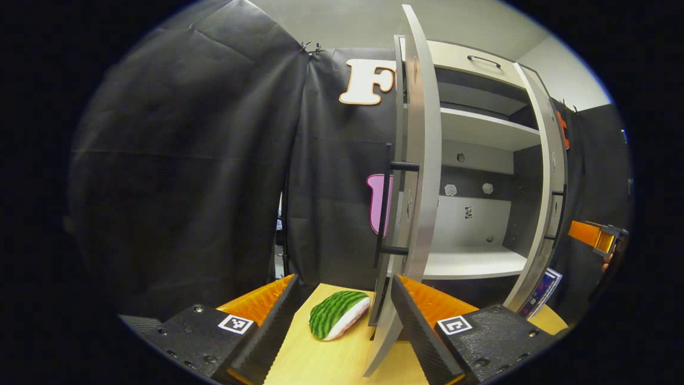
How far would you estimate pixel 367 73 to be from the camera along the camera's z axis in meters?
0.705

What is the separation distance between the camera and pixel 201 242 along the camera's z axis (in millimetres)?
393

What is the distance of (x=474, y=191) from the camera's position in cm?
59.5

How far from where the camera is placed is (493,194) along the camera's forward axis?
0.569 metres

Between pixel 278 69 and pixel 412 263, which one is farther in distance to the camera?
pixel 278 69

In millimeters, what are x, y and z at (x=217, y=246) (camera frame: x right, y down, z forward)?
(-359, 173, 443)

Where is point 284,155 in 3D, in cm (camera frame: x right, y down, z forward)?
(-22.8, -16.7, 71.7)

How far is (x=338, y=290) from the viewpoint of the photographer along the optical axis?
2.645 ft

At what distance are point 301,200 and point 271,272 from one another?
40.0cm

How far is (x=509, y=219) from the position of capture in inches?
21.16

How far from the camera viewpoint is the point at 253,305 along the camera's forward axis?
0.088 meters

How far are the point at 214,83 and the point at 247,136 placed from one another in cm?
23.2

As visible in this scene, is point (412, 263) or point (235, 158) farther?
point (235, 158)

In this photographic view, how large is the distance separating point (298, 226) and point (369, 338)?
580 mm

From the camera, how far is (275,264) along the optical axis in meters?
0.843

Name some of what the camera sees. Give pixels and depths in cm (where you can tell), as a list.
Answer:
- pale grey cabinet [474, 126]: 42.5 cm
- shelves [474, 263]: 41.9 cm
- black handle [383, 210]
- wooden table [324, 365]

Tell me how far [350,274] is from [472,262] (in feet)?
1.839

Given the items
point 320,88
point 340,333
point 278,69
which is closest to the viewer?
point 340,333
